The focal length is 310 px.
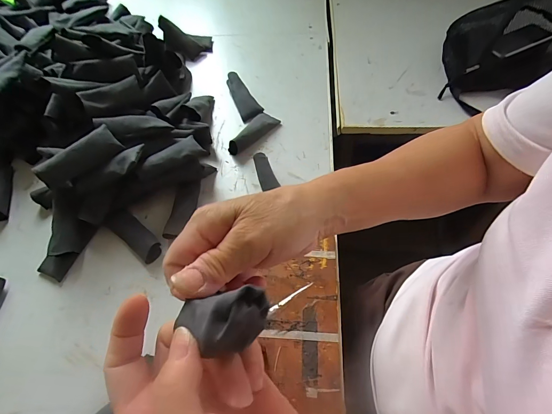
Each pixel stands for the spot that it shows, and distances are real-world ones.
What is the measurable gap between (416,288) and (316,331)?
0.133m

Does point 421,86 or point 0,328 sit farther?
point 421,86

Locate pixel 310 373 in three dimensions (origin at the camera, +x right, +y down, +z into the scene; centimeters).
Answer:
(3.9, 18.8, 35.2)

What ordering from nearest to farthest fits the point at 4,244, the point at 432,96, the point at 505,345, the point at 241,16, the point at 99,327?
1. the point at 505,345
2. the point at 99,327
3. the point at 4,244
4. the point at 432,96
5. the point at 241,16

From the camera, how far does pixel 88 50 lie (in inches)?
19.24

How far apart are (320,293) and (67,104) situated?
45.1 centimetres

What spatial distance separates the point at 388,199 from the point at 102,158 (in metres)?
0.380

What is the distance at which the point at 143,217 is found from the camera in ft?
1.581

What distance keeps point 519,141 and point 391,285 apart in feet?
0.858

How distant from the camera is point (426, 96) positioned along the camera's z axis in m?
0.577

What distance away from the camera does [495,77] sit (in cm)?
56.0

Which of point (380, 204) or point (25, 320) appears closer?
point (380, 204)

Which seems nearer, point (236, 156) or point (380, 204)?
point (380, 204)

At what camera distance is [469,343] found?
24.3 centimetres

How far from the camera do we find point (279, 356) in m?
0.363

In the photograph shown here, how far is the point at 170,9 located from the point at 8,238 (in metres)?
0.711

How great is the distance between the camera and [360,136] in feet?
1.865

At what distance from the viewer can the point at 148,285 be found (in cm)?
42.8

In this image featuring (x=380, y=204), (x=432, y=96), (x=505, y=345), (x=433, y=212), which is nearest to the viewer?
(x=505, y=345)

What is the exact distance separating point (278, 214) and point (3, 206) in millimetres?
532

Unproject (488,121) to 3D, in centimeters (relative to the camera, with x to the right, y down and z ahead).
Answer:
(17.7, -7.1, 25.9)

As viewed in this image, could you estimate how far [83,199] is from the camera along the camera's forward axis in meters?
0.441

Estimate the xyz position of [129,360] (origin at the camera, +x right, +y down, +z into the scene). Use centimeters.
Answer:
(-7.7, 8.1, 16.4)
